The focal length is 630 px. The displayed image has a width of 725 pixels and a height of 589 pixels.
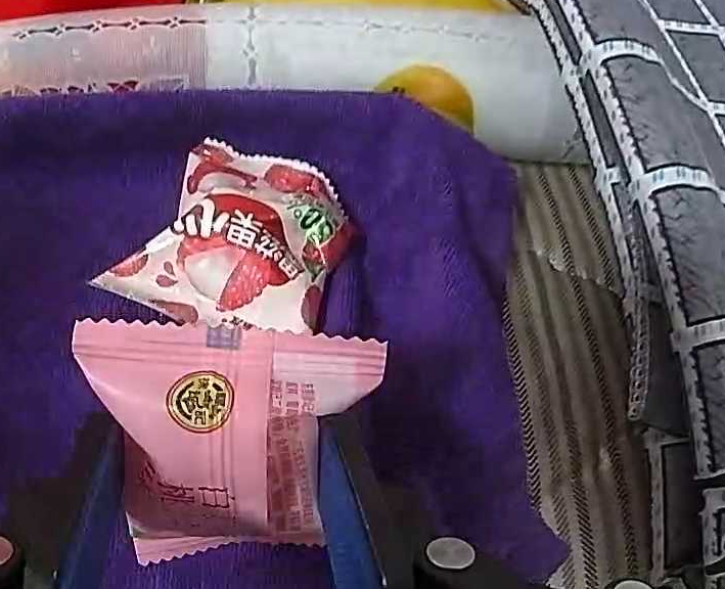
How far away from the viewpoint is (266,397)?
10.2 cm

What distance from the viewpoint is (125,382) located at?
10.0 centimetres

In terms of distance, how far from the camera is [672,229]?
15.6cm

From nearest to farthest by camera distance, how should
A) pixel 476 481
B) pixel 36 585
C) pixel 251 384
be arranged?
pixel 36 585 → pixel 251 384 → pixel 476 481

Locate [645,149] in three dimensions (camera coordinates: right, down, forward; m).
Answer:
(0.082, -0.039, 0.162)

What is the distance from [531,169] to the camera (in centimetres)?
24.9

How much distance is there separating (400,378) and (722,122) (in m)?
0.16

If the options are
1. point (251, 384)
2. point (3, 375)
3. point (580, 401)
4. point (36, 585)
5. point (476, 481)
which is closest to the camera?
point (36, 585)

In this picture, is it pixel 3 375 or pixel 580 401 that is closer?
pixel 3 375

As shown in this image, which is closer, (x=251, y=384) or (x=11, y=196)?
(x=251, y=384)

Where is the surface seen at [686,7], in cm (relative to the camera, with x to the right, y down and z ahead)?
(15.1, -12.0, 23.2)

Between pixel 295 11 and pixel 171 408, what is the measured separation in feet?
0.53

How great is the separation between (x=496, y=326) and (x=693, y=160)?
0.255 feet

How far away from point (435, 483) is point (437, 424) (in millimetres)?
15

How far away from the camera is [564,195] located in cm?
24.5

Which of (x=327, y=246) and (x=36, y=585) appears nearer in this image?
(x=36, y=585)

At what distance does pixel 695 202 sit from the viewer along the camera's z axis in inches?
6.22

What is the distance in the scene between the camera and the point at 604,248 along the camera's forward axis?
23.3 centimetres

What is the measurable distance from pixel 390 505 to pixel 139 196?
0.15 m

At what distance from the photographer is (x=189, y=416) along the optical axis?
0.10 m

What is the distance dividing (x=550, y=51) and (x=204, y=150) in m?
0.14

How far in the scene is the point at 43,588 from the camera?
0.212 ft

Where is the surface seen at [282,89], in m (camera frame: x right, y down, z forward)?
(-0.025, -0.069, 0.204)
